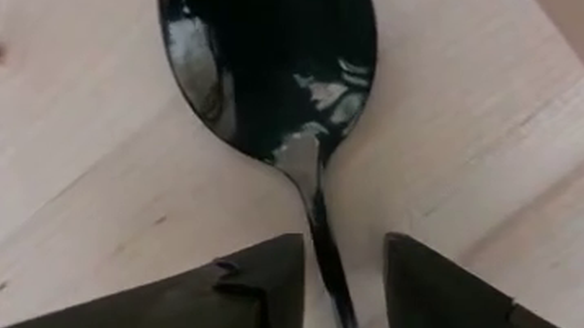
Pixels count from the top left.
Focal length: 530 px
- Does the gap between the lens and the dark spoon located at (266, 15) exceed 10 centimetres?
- no
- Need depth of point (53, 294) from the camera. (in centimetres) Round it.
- approx. 10 centimetres
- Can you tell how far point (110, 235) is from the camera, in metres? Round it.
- approx. 0.10 metres
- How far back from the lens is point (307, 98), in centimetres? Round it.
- approx. 9 centimetres
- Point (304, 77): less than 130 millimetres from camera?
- yes
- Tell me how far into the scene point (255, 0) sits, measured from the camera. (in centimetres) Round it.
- approx. 9 centimetres
